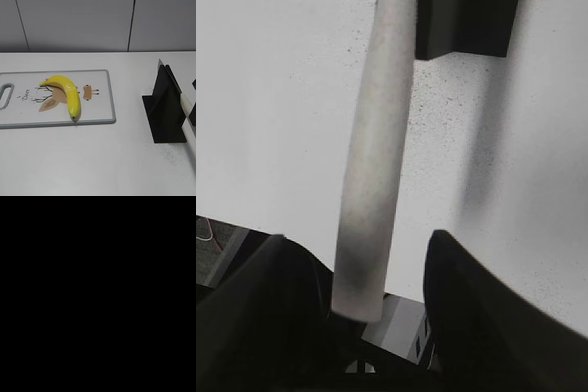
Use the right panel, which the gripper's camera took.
Prompt: What's the approach-axis offset to the knife handle at pixel <377, 147> from the fingertips?
Response: 0.6 inches

Prompt: Ignoring left-right and up-down, how far ahead of the fingers along the gripper's axis is the holder at pixel <463, 28>?
1. 8.4 inches
2. 4.1 inches
3. 11.9 inches
4. 5.9 inches
Response: 4

Prompt: Are you pointing at the holder at pixel <463, 28> closely enough that the miss is under 1 inch?
1. Yes
2. No
Response: 2

